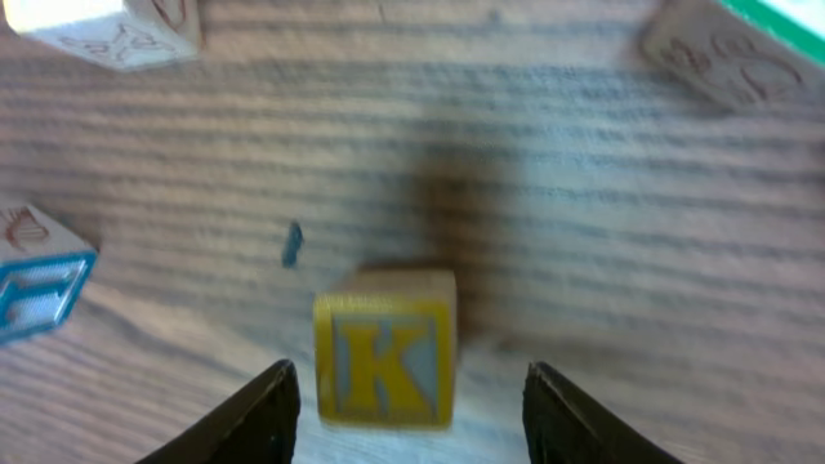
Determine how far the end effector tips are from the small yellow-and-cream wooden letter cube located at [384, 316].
19mm.

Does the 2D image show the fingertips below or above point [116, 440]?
Above.

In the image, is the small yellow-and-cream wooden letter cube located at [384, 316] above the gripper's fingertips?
Yes.

